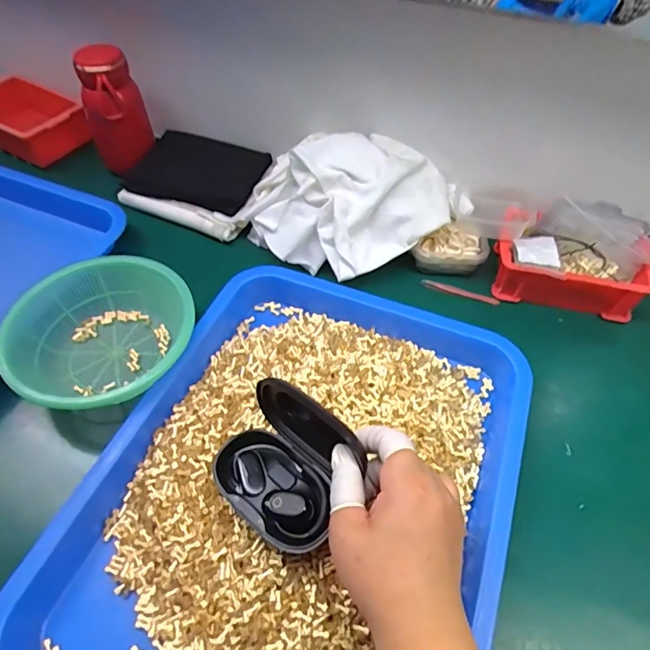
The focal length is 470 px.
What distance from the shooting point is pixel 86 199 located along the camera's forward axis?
54.1 cm

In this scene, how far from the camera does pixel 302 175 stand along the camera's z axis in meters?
0.500

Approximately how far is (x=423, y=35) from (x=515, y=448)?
0.619 meters

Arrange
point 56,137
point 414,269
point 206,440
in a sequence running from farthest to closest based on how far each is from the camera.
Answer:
point 56,137
point 414,269
point 206,440

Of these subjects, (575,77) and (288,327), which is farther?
(575,77)

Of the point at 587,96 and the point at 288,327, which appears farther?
the point at 587,96

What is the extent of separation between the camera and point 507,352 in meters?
0.433

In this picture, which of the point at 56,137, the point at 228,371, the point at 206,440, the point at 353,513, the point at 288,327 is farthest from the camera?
the point at 56,137

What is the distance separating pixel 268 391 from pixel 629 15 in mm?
1017

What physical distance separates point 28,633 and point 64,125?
56.7cm

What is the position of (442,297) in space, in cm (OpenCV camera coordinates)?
(13.1, -3.1, 52.9)

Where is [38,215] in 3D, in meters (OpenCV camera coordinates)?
(-0.353, -0.135, 0.583)

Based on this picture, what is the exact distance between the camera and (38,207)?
573 millimetres

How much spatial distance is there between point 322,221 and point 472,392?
0.231 metres

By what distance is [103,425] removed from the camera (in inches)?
16.21

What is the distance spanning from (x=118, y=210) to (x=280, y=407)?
34.4 centimetres

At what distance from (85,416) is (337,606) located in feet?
0.846

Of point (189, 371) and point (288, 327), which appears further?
point (288, 327)

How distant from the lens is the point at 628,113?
20.67 inches

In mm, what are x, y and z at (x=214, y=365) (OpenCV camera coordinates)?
(-103, 38, 441)

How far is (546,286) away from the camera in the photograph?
0.481 m

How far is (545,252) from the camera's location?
1.592 ft

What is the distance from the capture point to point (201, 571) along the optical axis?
0.322m
